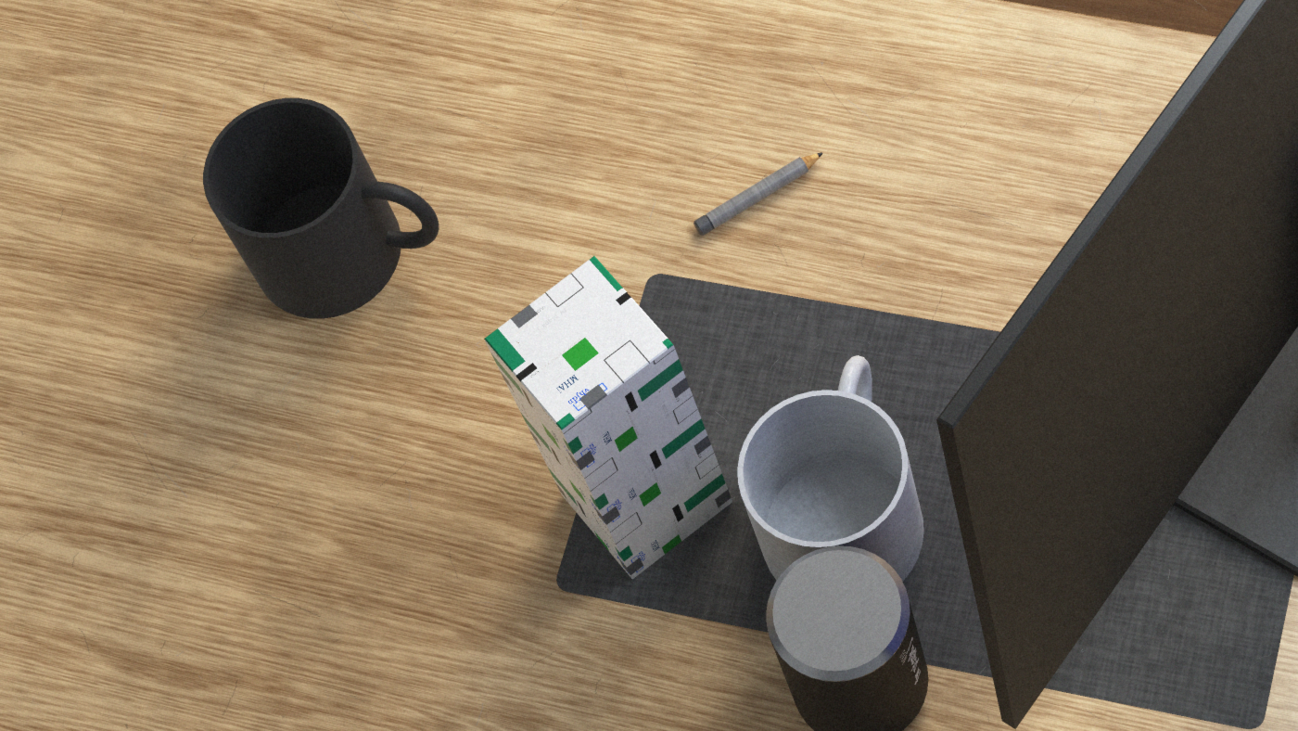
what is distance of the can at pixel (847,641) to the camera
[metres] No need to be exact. 1.6 metres.
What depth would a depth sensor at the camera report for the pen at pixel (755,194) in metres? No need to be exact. 1.8 metres.
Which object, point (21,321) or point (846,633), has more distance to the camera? Point (21,321).
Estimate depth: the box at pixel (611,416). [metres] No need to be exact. 1.6 metres.
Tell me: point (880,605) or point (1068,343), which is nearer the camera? Point (1068,343).
